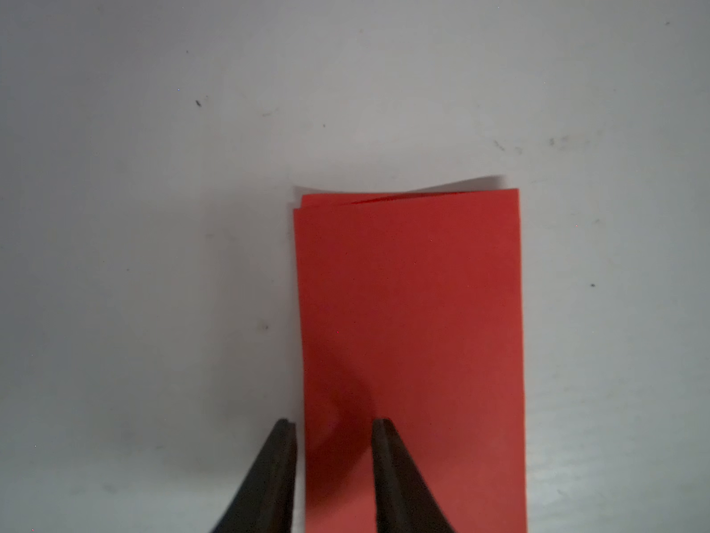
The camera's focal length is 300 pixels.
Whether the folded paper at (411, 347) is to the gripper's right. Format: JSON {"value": true}
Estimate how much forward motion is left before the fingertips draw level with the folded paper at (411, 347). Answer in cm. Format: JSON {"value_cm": 1.3}
